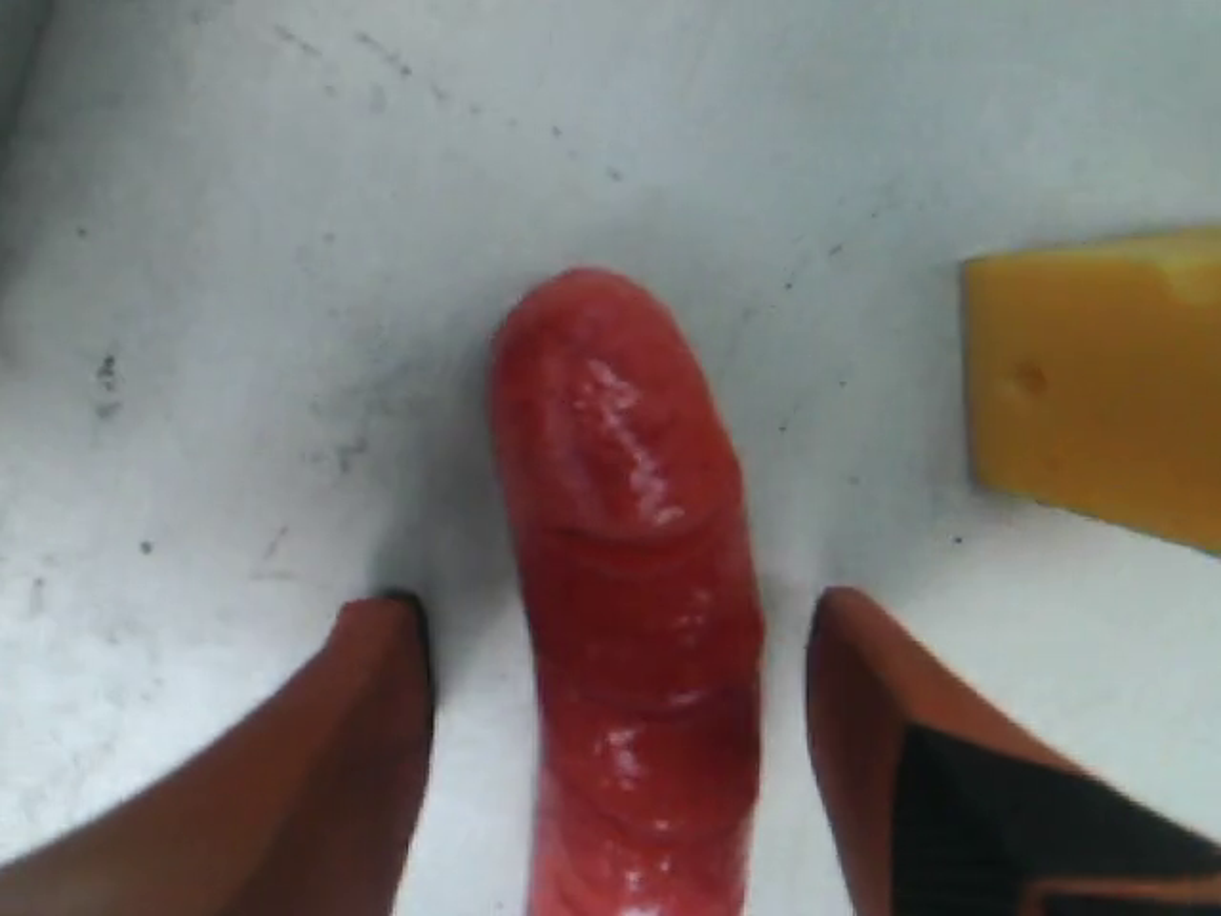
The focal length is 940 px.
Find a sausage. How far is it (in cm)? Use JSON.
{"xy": [630, 632], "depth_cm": 10.1}
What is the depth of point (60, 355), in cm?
10.8
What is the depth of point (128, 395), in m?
0.11
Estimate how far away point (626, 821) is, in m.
0.10
